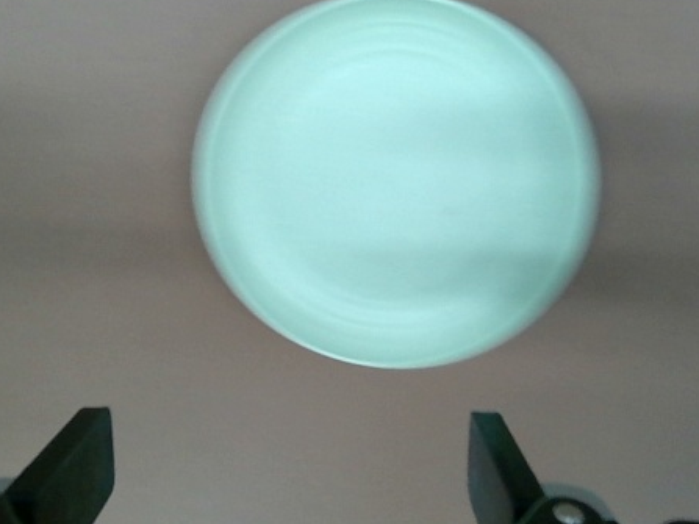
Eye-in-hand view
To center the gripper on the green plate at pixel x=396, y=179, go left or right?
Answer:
My answer: right.
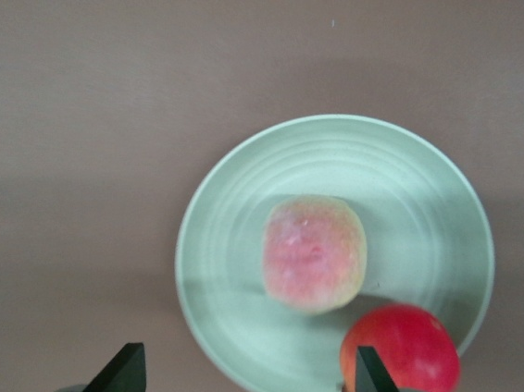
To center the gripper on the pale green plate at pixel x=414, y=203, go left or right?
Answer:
My answer: right.
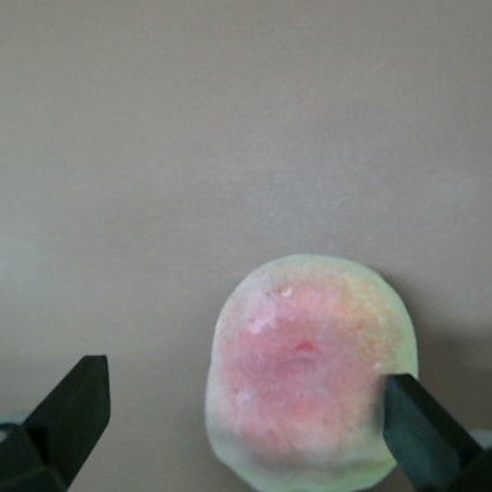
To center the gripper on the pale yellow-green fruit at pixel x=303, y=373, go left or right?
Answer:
My answer: right.
